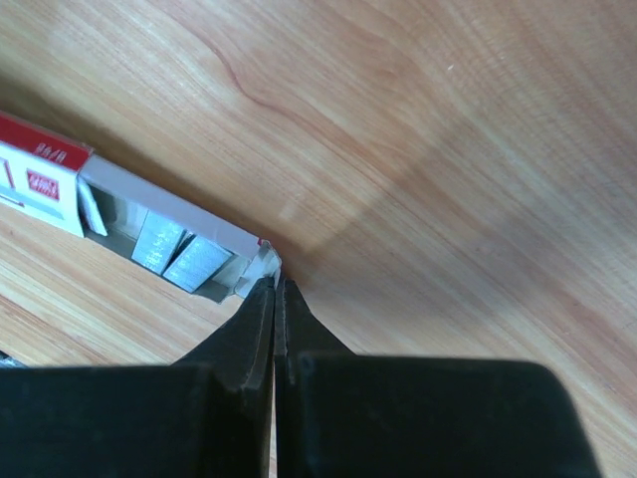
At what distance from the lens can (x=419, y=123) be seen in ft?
0.34

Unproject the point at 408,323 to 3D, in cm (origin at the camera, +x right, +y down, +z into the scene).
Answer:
(3.0, 2.8, 14.8)

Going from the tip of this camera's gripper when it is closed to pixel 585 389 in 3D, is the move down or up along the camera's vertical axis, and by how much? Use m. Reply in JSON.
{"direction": "down", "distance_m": 0.032}

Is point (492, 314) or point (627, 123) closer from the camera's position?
point (627, 123)

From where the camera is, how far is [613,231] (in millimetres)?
111

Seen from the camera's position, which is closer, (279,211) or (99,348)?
(279,211)

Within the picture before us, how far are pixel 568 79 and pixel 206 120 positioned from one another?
8.5cm

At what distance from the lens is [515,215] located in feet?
0.38

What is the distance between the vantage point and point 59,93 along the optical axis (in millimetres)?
120

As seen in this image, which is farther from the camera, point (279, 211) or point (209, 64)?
point (279, 211)

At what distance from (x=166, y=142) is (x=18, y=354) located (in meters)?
0.21

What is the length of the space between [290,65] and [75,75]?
6.5 centimetres

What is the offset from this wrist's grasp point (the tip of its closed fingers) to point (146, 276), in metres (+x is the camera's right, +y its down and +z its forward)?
(-0.047, -0.002, 0.017)

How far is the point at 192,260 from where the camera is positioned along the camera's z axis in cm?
13.5

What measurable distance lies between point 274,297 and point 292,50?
0.07m

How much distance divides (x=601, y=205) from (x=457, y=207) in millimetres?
32

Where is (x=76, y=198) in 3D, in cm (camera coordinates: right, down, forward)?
(-7.2, -1.2, 12.0)

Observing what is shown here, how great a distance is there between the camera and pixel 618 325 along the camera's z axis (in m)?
0.13

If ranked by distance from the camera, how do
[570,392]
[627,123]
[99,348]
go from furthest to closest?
[99,348] > [570,392] > [627,123]

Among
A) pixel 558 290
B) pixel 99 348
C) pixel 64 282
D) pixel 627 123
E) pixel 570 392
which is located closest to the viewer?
pixel 627 123

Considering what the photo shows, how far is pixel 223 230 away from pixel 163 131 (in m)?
0.03

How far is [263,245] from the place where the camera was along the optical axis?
0.437ft

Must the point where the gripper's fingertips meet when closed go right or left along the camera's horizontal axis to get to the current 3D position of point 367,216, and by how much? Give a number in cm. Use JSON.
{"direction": "right", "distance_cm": 3.5}

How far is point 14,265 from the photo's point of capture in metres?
0.18

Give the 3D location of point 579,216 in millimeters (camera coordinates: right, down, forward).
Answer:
(63, -5, 111)

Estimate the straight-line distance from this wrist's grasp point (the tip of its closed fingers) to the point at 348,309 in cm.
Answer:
3.3

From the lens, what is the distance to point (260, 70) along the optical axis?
10.4cm
